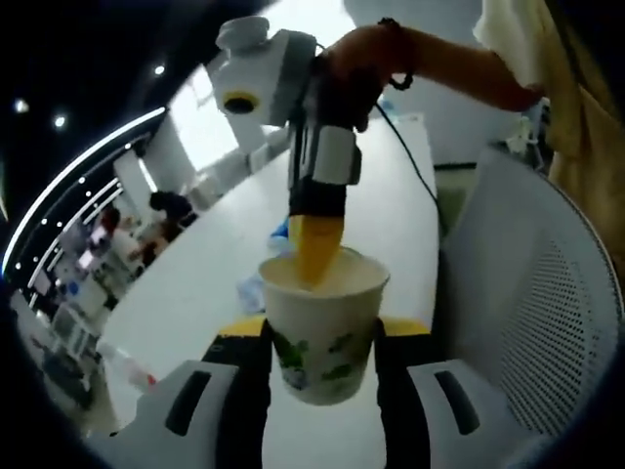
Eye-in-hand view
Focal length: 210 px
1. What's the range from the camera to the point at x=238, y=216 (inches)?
About 31.8 in from the camera.
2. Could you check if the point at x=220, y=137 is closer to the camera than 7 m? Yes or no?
yes
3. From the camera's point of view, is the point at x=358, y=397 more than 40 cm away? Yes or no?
no
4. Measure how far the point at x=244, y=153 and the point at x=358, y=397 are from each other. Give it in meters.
It comes to 2.781 m.
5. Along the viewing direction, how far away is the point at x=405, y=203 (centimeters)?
About 45.7 cm from the camera.
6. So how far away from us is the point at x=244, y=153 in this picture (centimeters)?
Somewhere near 246.7 cm.
